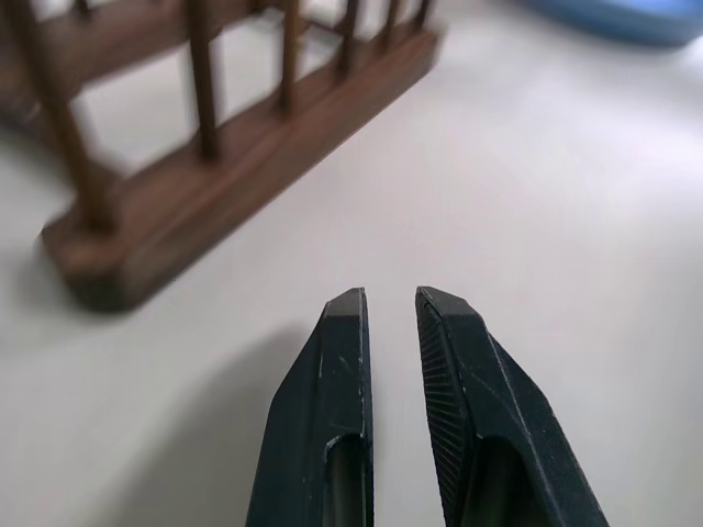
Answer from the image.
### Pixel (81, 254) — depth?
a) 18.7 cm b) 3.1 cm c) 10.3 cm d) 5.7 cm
c

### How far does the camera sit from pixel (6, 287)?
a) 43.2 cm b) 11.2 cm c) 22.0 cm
b

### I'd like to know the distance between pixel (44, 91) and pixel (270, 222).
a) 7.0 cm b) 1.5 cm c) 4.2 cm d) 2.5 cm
a

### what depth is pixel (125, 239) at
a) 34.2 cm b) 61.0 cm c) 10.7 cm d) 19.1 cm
c

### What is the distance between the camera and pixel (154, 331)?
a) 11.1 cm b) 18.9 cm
a

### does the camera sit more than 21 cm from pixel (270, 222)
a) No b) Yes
a

